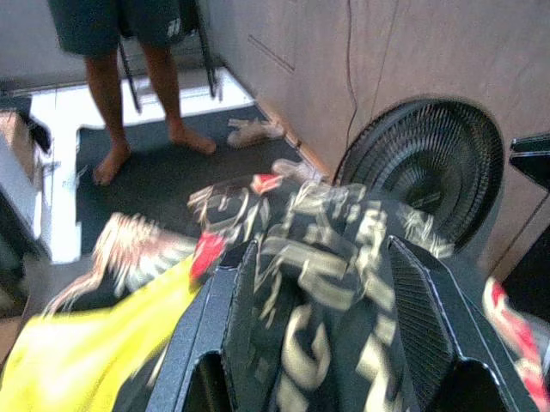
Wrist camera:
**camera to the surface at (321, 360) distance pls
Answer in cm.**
about 16.0 centimeters

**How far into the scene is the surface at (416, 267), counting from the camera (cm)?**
about 8.9 centimeters

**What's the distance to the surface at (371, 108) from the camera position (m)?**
about 0.954 meters

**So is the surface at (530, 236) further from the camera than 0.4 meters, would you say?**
yep

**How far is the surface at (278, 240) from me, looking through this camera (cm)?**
about 19.7 centimeters

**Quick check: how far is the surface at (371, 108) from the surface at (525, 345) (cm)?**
about 84.1 centimeters

